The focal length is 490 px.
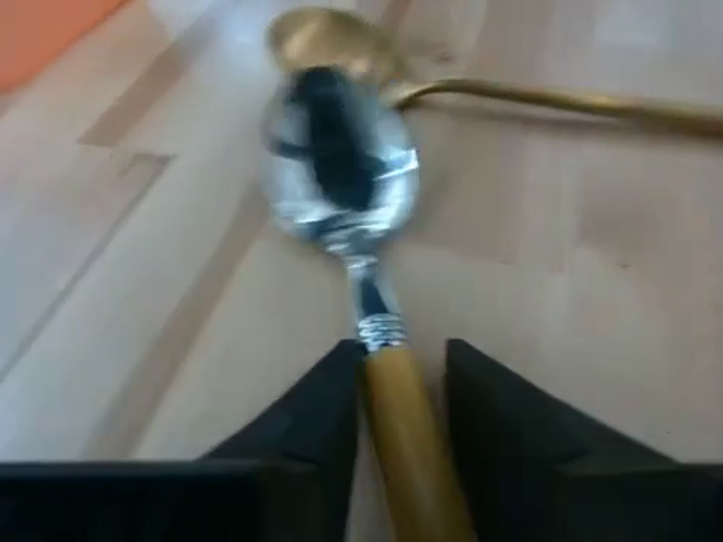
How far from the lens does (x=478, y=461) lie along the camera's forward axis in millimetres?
83

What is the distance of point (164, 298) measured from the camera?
0.405 ft

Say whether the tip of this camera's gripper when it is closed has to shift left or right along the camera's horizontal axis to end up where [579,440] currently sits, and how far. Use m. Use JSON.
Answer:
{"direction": "right", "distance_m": 0.019}

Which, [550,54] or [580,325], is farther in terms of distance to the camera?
[550,54]

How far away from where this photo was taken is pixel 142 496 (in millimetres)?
35

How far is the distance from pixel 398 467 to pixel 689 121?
128 mm

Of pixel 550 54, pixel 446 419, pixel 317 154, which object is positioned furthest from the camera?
pixel 550 54

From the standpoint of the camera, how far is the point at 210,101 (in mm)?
172

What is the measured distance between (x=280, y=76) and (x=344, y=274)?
0.309 feet

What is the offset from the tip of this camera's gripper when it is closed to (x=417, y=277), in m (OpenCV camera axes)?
(0.004, -0.018, 0.010)

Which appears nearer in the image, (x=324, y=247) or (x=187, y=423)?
(x=187, y=423)

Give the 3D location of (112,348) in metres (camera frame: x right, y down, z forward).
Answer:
(-0.060, 0.019, 0.116)

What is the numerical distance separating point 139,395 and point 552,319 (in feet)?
0.31

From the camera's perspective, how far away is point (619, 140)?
0.14 metres

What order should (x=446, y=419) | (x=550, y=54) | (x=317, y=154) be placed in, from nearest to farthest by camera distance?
(x=446, y=419) → (x=317, y=154) → (x=550, y=54)

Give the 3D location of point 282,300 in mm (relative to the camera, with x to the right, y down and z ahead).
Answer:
(-19, 7, 120)

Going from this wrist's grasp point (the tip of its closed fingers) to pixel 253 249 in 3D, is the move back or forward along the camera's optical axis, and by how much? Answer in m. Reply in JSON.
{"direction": "forward", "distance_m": 0.021}

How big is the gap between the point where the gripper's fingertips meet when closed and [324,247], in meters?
0.04

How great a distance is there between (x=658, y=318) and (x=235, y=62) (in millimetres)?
165

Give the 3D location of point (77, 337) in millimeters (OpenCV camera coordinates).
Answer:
(-70, 17, 119)

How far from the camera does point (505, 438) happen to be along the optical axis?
0.235 feet

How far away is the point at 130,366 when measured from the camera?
11.3 cm

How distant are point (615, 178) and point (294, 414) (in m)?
0.11

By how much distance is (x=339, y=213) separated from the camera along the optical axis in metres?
0.12

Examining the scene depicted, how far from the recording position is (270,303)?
12.0 centimetres

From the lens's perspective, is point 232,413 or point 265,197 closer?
point 232,413

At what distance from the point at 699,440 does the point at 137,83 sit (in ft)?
0.67
